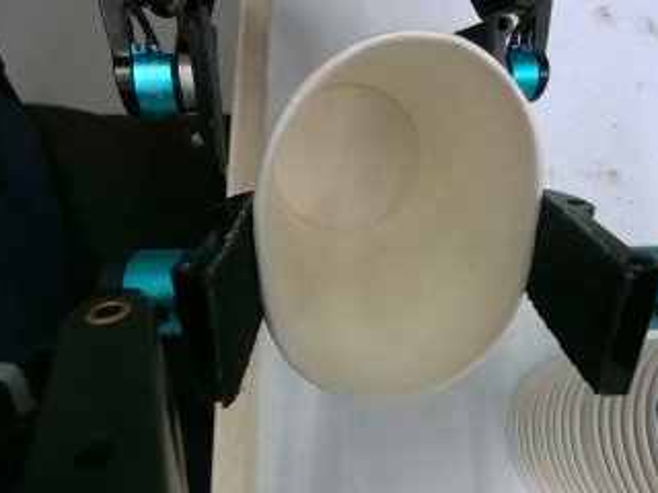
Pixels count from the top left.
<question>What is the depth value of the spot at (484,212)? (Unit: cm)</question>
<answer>approximately 10.9 centimetres</answer>
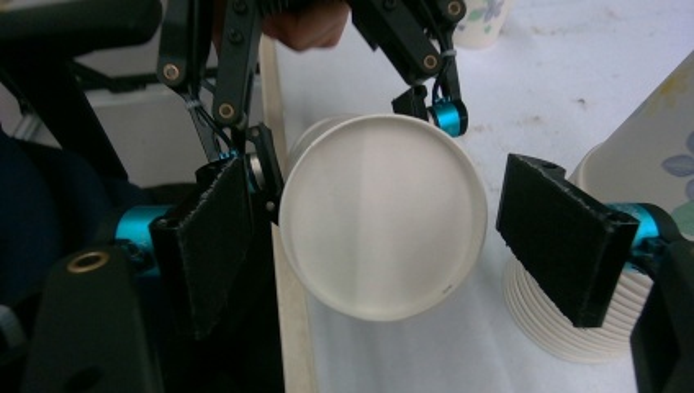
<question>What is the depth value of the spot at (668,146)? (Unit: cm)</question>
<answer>approximately 10.2 centimetres</answer>
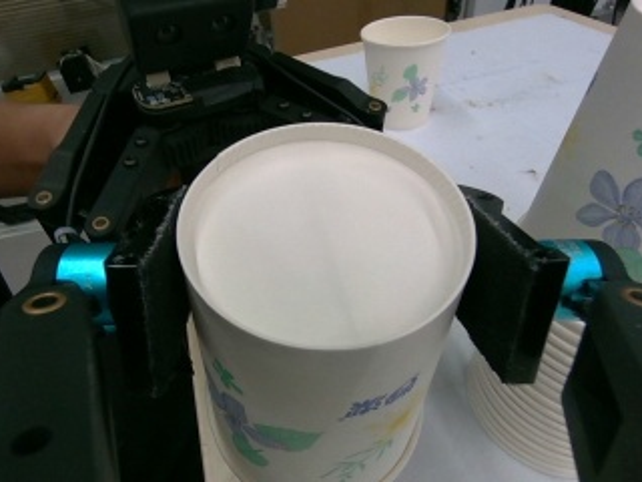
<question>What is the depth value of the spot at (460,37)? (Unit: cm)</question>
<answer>approximately 57.0 centimetres</answer>
